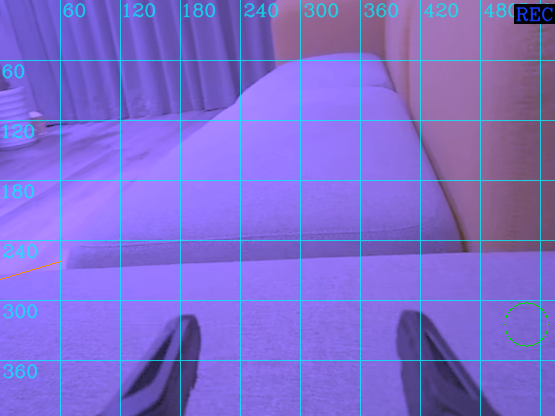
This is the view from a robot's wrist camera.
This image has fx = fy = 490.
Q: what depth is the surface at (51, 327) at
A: Roughly 0.395 meters from the viewpoint.
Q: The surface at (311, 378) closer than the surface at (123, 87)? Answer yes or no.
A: yes
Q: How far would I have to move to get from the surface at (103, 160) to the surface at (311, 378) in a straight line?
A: It's about 2.734 meters.
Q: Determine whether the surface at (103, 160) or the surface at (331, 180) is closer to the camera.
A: The surface at (331, 180) is closer to the camera.
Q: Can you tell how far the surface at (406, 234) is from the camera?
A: The depth is 0.627 meters.
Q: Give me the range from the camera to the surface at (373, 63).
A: Somewhere near 2.351 meters.
